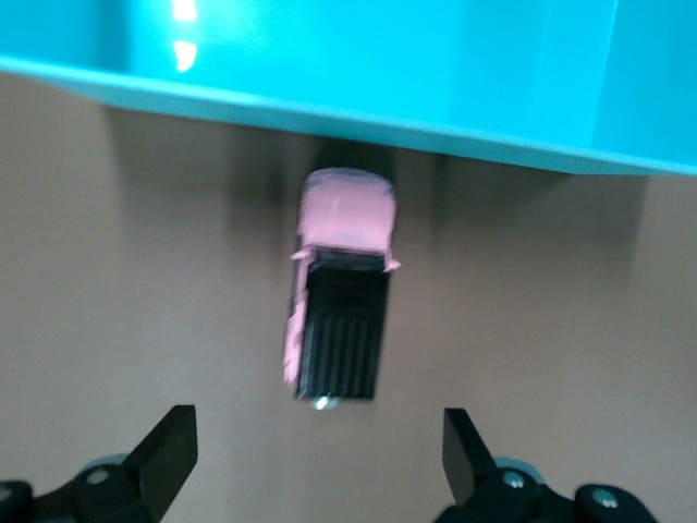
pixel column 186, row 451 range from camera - 14.1 cm
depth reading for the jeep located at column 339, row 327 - 23.1 cm
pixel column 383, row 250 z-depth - 23.7 cm
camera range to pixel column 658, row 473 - 33.4 cm
